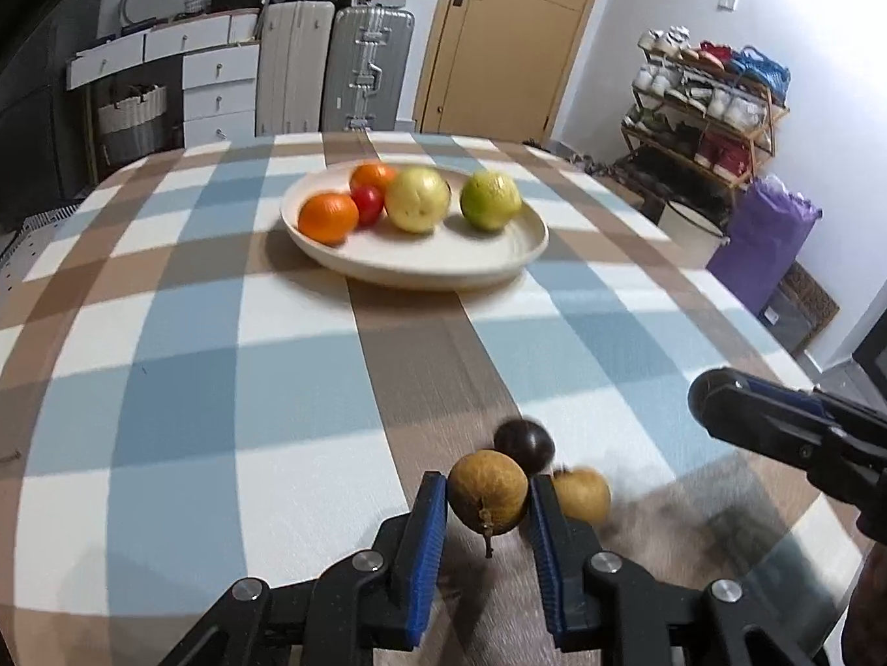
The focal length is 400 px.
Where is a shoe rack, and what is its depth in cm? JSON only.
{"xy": [760, 139], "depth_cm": 106.2}
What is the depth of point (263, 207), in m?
0.277
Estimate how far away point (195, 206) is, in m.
0.262
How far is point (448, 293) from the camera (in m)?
0.245
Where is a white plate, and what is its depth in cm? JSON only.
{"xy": [452, 256], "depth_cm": 27.1}
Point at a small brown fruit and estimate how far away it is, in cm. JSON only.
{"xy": [485, 480], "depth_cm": 11.6}
